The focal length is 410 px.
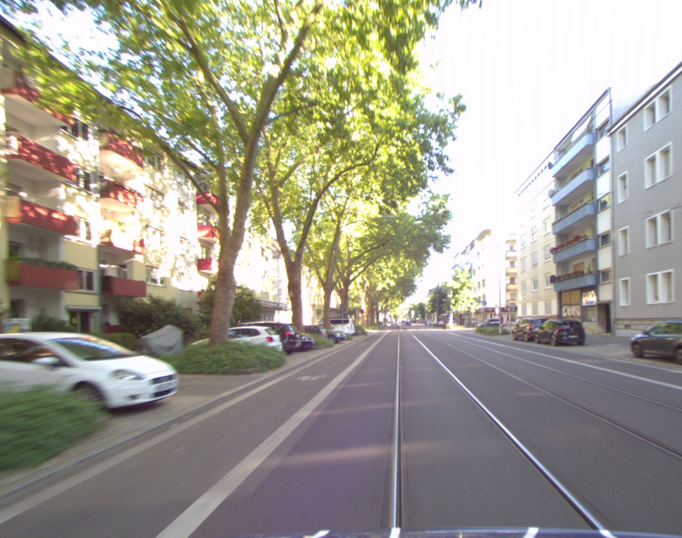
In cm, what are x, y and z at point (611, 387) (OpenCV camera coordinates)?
(618, 266, 820)

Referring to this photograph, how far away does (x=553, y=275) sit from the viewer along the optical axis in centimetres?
3602

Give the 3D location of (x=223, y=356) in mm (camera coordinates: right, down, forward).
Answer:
(-3772, 2980, 13867)

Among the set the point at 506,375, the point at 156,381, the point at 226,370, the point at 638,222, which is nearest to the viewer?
the point at 156,381

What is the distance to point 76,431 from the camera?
19.6 feet

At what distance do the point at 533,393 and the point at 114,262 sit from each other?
27666 millimetres

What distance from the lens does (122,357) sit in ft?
29.0

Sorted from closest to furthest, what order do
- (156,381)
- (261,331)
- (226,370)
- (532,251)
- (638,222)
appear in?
(156,381), (226,370), (261,331), (638,222), (532,251)

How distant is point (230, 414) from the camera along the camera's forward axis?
26.2 ft

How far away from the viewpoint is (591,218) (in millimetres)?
30940

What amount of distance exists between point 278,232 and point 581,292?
81.2 feet

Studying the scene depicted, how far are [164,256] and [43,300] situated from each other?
973 cm

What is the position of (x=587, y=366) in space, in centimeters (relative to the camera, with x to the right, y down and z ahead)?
(801, 312, 1185)

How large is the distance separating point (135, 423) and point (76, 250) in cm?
1974

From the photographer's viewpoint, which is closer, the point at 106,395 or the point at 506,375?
the point at 106,395

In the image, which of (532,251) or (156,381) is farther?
(532,251)

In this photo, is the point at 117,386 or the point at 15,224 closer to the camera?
the point at 117,386

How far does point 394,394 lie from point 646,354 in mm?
11300

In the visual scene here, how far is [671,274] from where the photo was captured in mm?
20511

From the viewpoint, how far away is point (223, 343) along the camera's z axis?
14.7m

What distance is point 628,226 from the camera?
2451 centimetres

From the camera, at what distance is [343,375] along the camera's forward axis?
1226cm

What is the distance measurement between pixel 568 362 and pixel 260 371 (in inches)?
418
